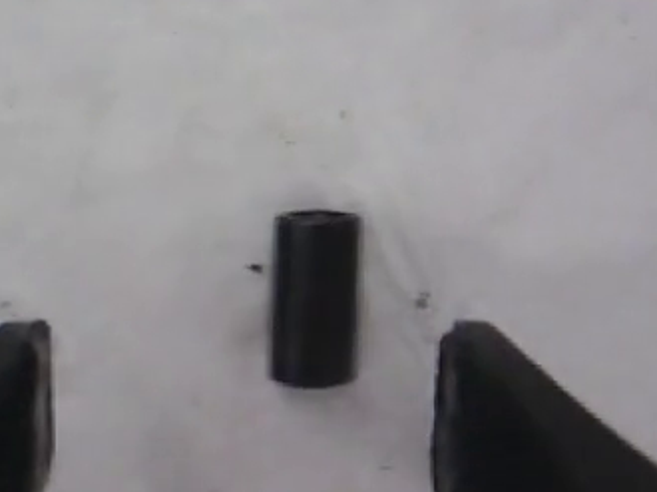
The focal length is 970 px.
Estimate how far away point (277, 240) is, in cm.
20.0
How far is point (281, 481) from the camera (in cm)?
21.5
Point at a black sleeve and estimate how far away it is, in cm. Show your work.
Location: (315, 295)
Edges: (311, 389), (318, 210)
Size in the image = √((318 − 311)² + (389 − 210)²) = 179 px
Real size ≈ 3.6 cm
Distance = focal length × real size / size in the image = 970 × 3.6 / 179 = 19.5 cm
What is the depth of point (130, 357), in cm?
22.0
